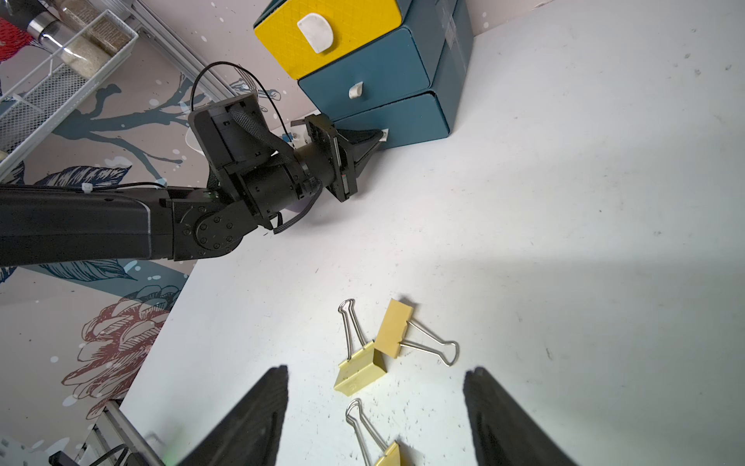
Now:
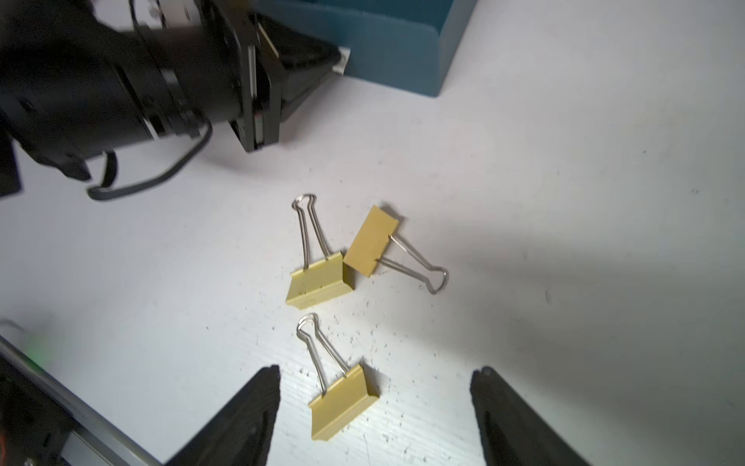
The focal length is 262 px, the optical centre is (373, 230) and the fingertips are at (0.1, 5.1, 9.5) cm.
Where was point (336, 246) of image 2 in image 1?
[370, 336]
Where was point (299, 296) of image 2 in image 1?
[343, 381]
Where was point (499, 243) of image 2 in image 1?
[496, 311]
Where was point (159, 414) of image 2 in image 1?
out of view
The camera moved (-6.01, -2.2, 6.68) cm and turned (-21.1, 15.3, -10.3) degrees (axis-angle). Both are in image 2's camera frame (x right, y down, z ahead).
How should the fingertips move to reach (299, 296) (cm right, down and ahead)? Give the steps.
Match in image 1: (343, 381)
Lens distortion: small
Corrected for the turn = (343, 381) rotated by (21.1, -15.3, 10.3) degrees = (259, 264)
Disparity in x = 259 - 299 = -40 px
Pixels from centre = 259 - 373 = -114 px
Depth = (focal length · move right - pixels from centre · move ahead) / disparity = (262 · (-6.01) - (-114) · 6.68) / (-40) = (-1574.62 - (-761.52)) / (-40) = -813.1 / (-40) = 20.3 cm
Right of the camera ≈ -5.7 cm
Down from the camera ≈ 4.7 cm
From the fingertips = (right, down, depth) - fingertips = (-5.7, 4.7, 20.3) - (0.1, 5.1, 9.5) = (-5.8, -0.4, 10.8) cm
Would the fingertips close on that exact spot? no
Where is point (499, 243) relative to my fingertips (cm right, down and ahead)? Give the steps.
Match in image 1: (496, 311)
Lens distortion: small
Corrected for the turn = (496, 311) rotated by (21.1, -15.3, 10.3) degrees = (408, 222)
Disparity in x = 408 - 499 = -91 px
Pixels from centre = 408 - 373 = 35 px
Depth = (focal length · move right - pixels from centre · move ahead) / disparity = (262 · (-6.01) - 35 · 6.68) / (-91) = (-1574.62 - 233.8) / (-91) = -1808.42 / (-91) = 19.9 cm
Right of the camera = (x - centre x) · depth / focal length = (499 - 373) · 19.9 / 262 = 9.6 cm
Down from the camera = (y - centre y) · depth / focal length = (243 - 230) · 19.9 / 262 = 1.0 cm
From the fingertips = (right, down, depth) - fingertips = (9.6, 1.0, 19.9) - (0.1, 5.1, 9.5) = (9.5, -4.1, 10.4) cm
Would the fingertips close on that exact spot? no
